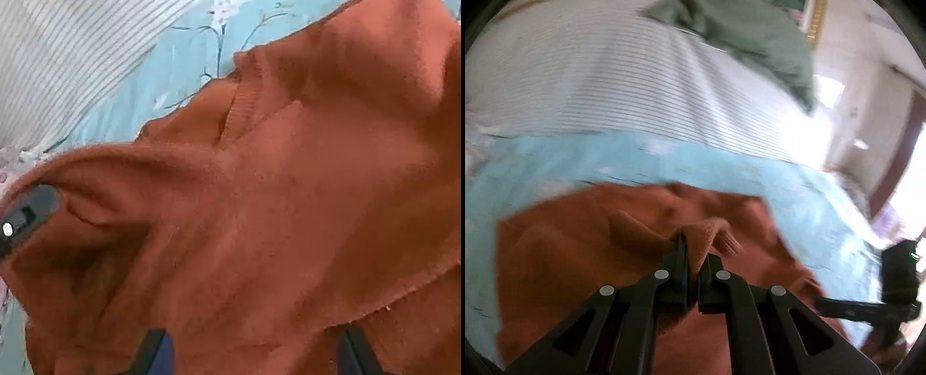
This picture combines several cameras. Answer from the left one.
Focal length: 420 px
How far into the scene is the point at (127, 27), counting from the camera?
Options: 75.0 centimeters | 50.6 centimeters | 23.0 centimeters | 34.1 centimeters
50.6 centimeters
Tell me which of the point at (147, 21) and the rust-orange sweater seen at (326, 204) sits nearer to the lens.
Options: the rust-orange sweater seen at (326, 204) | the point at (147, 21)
the rust-orange sweater seen at (326, 204)
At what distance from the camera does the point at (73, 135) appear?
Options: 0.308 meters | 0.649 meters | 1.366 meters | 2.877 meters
0.649 meters
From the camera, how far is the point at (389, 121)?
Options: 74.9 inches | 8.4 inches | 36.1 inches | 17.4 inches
8.4 inches
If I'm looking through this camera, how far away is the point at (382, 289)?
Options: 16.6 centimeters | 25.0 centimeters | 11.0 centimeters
16.6 centimeters
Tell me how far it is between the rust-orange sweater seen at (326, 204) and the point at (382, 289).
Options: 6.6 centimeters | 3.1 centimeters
6.6 centimeters
